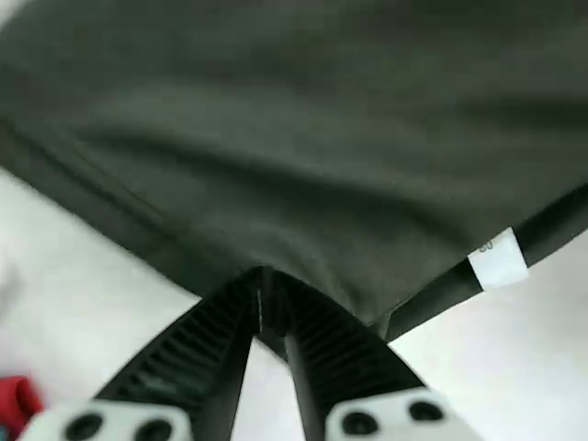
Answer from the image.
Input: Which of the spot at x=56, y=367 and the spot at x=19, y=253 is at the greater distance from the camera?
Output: the spot at x=56, y=367
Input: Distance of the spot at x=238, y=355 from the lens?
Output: around 4.0 inches
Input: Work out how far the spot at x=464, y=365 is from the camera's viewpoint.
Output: around 6.9 inches
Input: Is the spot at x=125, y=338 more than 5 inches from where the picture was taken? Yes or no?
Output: yes
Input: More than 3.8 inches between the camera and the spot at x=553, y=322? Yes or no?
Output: yes
